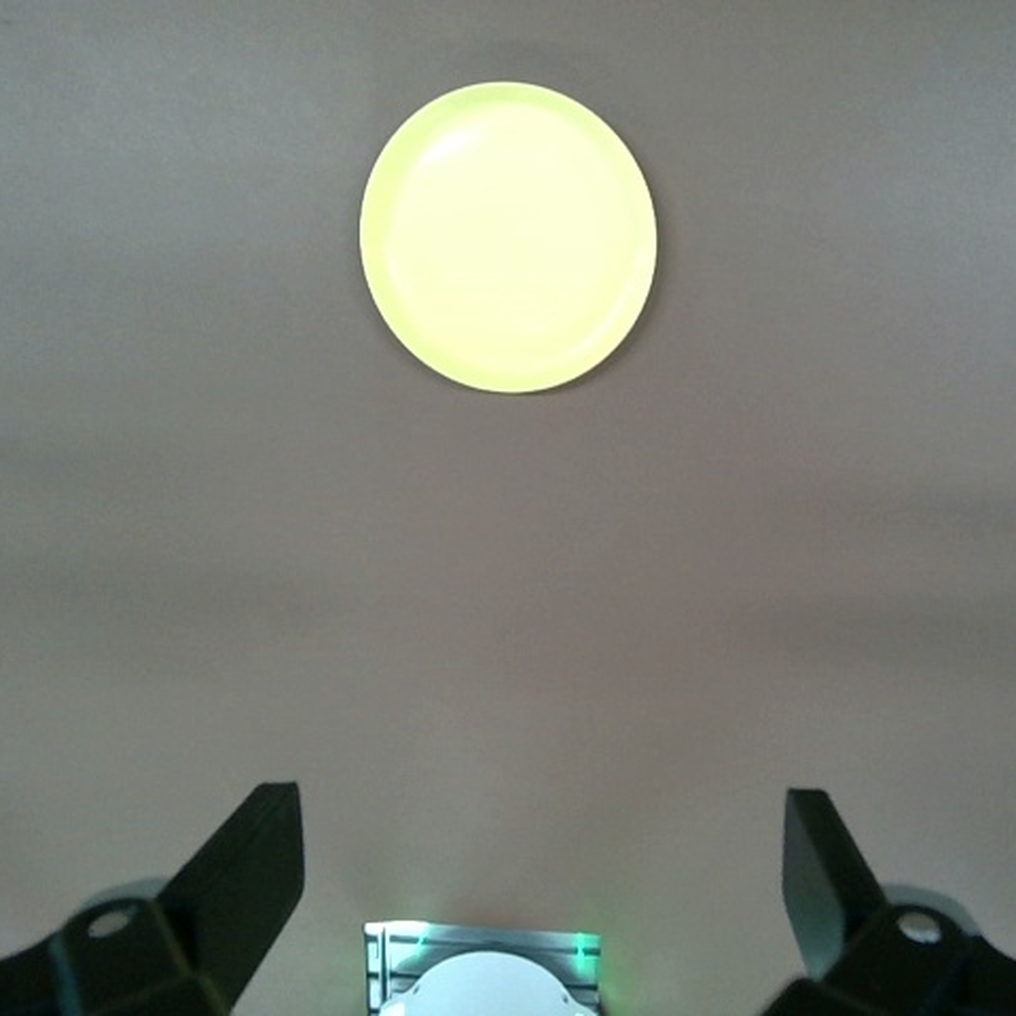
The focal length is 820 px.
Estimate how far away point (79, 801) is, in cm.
64.5
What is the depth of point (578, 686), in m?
0.612
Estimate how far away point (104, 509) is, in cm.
57.8
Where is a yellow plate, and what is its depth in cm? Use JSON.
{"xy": [509, 223], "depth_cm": 51.9}
